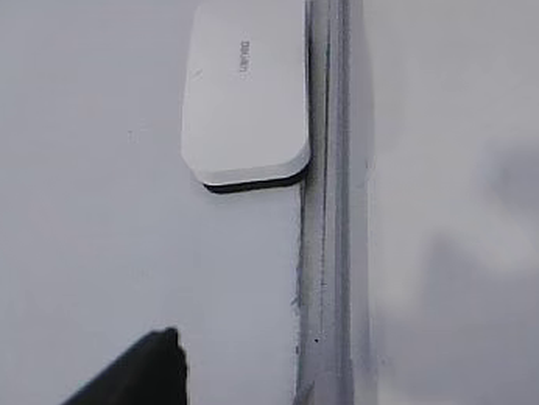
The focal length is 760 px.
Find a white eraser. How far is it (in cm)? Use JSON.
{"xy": [246, 64], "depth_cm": 39.0}
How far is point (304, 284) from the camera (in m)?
0.335
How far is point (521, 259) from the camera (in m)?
0.352
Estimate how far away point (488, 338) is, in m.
0.329
